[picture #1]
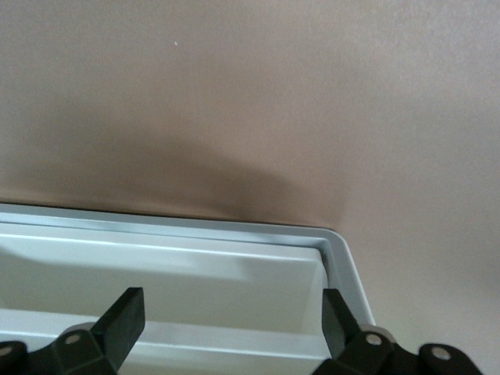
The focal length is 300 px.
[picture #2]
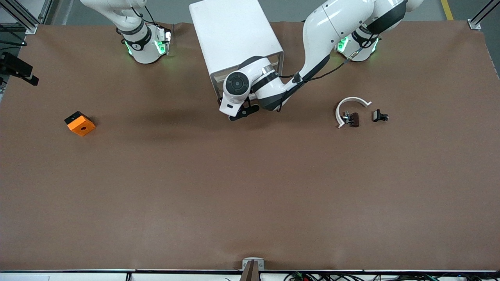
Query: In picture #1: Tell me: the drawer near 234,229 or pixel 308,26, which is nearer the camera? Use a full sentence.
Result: Between the drawer near 234,229 and pixel 308,26, the lens is nearest to pixel 308,26.
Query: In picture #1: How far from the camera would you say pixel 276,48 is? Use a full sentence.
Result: The camera is separated from pixel 276,48 by 15.7 centimetres.
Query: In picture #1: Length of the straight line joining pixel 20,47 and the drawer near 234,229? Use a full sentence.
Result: Pixel 20,47 and the drawer near 234,229 sit about 16.2 centimetres from each other.
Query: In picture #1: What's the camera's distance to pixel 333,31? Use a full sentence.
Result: The picture puts pixel 333,31 at a depth of 15.2 centimetres.
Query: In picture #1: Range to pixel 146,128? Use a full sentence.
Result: The picture puts pixel 146,128 at a depth of 18.5 centimetres.
